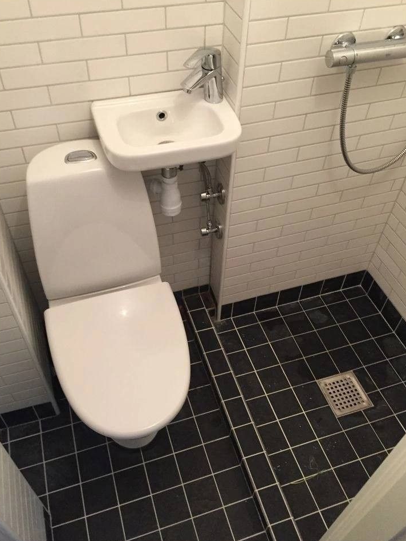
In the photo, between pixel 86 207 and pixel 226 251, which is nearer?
pixel 86 207

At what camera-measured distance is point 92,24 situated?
1204 mm

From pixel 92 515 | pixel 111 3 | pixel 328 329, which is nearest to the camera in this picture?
pixel 111 3

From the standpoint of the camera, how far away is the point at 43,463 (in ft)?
5.22

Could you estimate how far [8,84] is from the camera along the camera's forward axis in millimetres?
1229

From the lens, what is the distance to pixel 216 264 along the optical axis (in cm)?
186

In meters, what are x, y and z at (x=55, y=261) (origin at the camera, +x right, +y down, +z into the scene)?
(-0.45, -0.03, 1.40)

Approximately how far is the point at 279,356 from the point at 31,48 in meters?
1.37

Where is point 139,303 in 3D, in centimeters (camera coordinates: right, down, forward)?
(-20, 10, 145)

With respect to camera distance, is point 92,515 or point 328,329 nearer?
point 92,515

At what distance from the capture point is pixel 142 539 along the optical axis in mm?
1438

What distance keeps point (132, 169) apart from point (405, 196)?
1.10 metres

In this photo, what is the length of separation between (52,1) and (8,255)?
72 cm

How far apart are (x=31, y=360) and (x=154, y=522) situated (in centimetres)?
65

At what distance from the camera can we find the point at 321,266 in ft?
6.47

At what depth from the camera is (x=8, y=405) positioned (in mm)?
1598

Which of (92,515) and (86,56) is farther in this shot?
(92,515)

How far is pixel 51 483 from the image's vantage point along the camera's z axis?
154cm

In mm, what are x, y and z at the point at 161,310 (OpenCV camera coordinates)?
(-130, 127, 1442)

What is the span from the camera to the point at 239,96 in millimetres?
1313

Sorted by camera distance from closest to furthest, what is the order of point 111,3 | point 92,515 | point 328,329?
point 111,3
point 92,515
point 328,329

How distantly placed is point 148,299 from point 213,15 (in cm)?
85

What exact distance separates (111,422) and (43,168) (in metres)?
0.72
